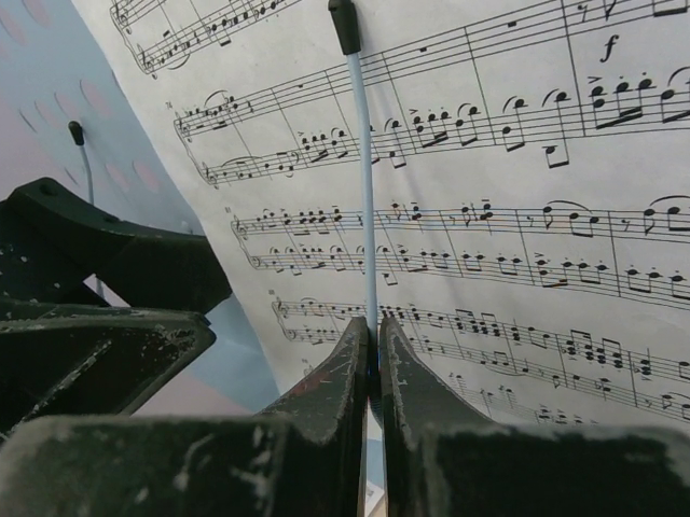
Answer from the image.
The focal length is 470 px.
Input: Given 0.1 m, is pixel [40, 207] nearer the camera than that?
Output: No.
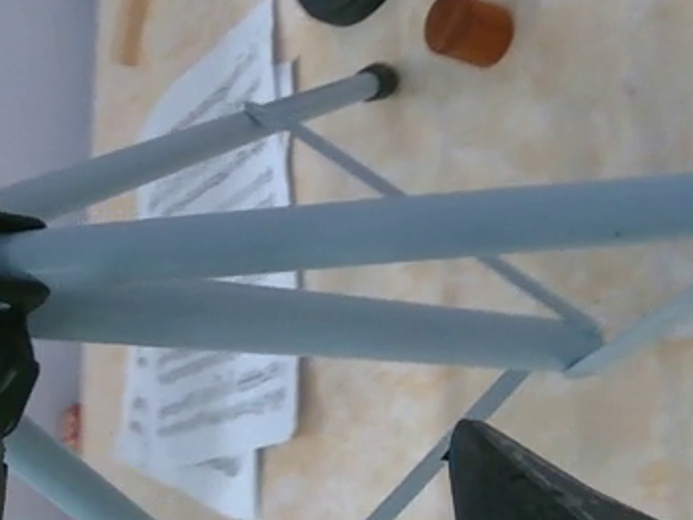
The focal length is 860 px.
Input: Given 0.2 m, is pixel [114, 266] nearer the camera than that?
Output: Yes.
